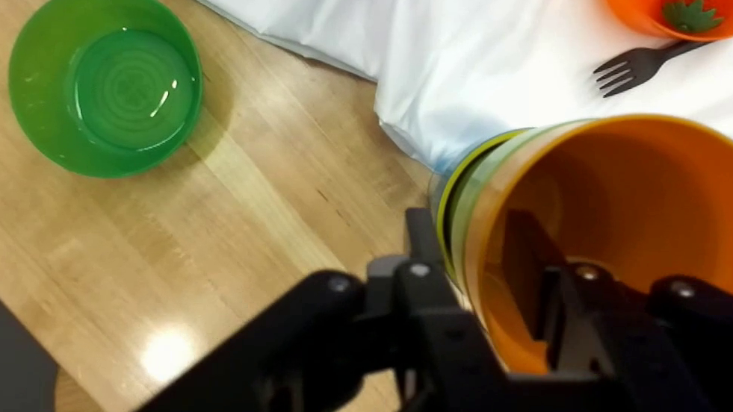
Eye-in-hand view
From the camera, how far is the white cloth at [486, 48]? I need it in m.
0.382 m

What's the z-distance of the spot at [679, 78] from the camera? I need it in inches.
15.1 in

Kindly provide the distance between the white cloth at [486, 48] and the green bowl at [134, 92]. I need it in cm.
25.0 cm

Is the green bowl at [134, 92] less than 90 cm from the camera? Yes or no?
yes

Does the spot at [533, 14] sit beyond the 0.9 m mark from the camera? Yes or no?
no

